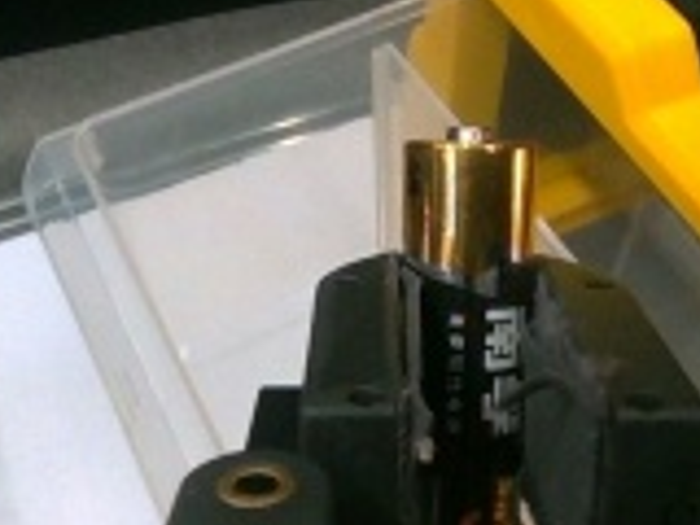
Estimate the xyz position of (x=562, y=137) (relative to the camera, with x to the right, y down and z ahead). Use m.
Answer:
(0.059, -0.035, 0.265)

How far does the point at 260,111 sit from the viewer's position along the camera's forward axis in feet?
0.660

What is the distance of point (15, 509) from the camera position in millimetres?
448

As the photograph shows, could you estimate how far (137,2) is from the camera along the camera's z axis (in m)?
1.337

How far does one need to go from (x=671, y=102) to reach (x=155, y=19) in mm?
1295

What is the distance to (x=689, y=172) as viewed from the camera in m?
0.157

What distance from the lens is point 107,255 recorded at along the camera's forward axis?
17.0cm

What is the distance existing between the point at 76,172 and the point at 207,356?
1.000 ft

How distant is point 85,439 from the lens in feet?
1.539

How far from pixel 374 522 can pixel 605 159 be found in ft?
0.705

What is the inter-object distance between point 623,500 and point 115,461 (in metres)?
0.419

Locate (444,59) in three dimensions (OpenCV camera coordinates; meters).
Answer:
(0.022, -0.047, 0.223)

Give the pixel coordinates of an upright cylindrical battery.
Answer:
[474, 339]

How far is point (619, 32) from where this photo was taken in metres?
0.166

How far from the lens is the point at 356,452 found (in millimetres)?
74
